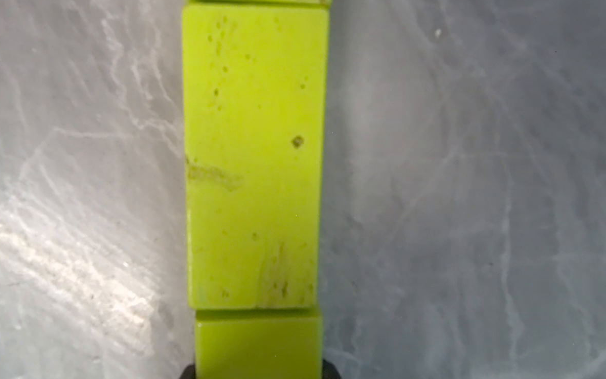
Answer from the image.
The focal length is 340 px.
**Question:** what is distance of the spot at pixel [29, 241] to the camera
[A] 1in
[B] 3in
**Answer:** [B] 3in

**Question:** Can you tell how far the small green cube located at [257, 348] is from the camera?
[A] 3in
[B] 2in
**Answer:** [A] 3in

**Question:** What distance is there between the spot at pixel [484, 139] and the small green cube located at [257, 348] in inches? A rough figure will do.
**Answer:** 3in.

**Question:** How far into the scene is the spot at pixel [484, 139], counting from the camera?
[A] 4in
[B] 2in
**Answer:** [A] 4in

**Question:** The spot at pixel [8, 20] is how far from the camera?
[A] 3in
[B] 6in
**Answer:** [A] 3in

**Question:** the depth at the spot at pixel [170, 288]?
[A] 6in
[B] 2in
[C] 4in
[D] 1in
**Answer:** [C] 4in

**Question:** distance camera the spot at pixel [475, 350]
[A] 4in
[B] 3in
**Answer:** [A] 4in

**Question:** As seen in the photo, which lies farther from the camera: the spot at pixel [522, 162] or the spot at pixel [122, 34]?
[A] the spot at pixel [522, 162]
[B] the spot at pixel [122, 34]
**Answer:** [A] the spot at pixel [522, 162]

